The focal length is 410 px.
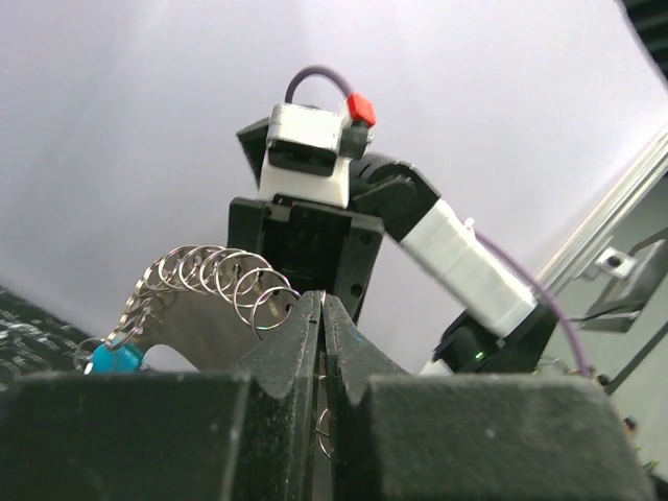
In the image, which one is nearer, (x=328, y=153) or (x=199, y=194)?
(x=328, y=153)

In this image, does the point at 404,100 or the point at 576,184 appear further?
the point at 576,184

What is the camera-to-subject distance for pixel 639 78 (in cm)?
70.4

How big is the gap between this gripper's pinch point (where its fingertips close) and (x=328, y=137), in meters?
0.12

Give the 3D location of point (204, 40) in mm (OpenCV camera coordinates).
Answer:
(-177, -309, 586)

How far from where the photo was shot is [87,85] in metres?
0.58

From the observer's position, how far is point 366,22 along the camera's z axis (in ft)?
1.99

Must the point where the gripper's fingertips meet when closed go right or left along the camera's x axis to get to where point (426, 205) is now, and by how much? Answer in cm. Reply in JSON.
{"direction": "right", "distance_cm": 8.9}

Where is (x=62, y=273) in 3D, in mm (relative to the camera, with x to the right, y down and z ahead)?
(-422, 32, 647)

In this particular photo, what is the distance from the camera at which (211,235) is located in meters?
0.67

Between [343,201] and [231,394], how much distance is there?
24.3cm

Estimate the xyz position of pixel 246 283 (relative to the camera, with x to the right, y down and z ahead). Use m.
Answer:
(-0.033, 0.012, 0.169)

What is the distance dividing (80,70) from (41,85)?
0.06 m

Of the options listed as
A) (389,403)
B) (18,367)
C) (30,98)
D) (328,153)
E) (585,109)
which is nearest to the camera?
(389,403)

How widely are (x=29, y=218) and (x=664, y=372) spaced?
332.0 centimetres

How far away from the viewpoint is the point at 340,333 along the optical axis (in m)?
0.10

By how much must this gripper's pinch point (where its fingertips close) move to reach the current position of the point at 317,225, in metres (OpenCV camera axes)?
(-0.004, -0.036, 0.114)

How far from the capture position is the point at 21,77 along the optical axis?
1.876 ft

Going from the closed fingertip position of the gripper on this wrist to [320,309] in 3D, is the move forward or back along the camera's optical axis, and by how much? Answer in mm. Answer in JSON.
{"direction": "back", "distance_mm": 25}

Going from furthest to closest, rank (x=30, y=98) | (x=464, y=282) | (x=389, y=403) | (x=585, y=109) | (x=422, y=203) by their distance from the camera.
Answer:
(x=585, y=109), (x=30, y=98), (x=464, y=282), (x=422, y=203), (x=389, y=403)

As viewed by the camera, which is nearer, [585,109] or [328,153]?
[328,153]

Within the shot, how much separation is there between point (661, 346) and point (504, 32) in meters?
2.92

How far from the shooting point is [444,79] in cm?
64.9

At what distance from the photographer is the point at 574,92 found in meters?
0.69

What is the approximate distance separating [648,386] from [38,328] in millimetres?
3233

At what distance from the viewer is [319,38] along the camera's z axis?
60.4cm

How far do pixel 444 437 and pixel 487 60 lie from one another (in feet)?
2.44
